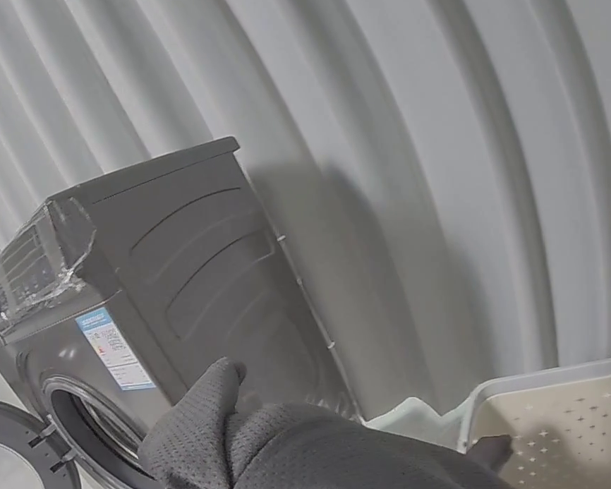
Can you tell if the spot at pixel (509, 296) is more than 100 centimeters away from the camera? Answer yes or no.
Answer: No.
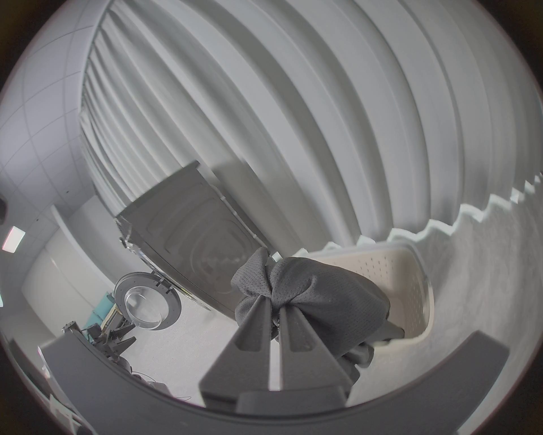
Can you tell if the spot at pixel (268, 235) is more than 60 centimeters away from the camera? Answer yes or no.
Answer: Yes.
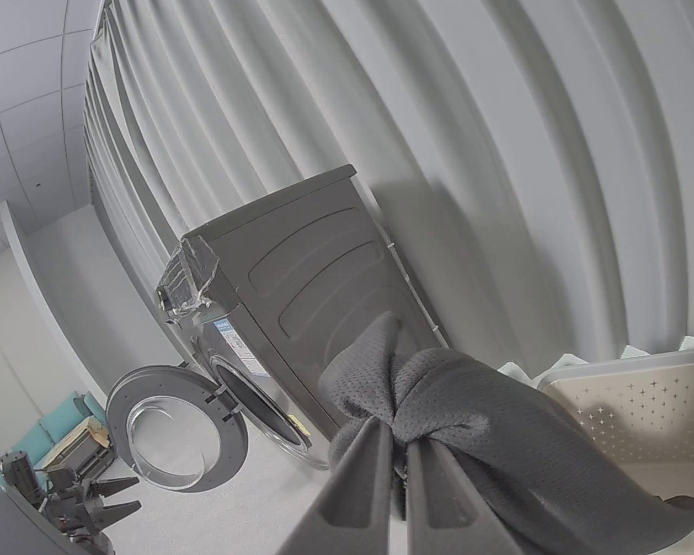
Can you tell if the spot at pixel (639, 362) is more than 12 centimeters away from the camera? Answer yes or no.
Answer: Yes.
